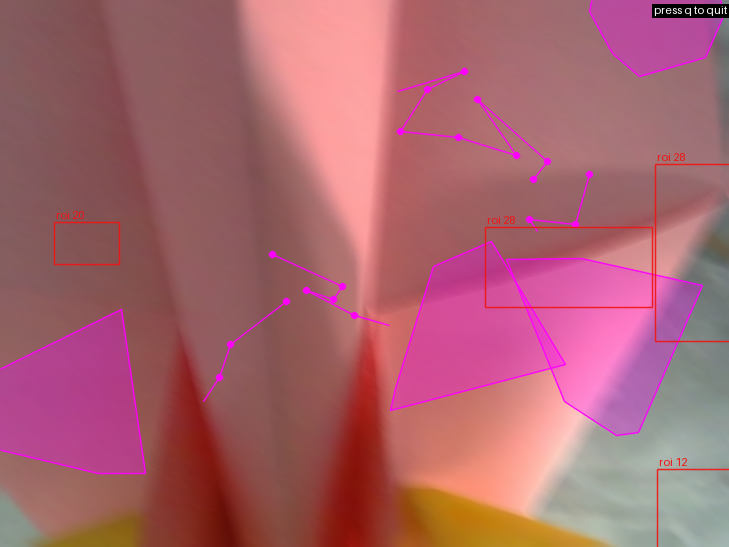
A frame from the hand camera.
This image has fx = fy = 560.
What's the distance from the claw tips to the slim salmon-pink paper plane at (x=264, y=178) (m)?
0.057 m
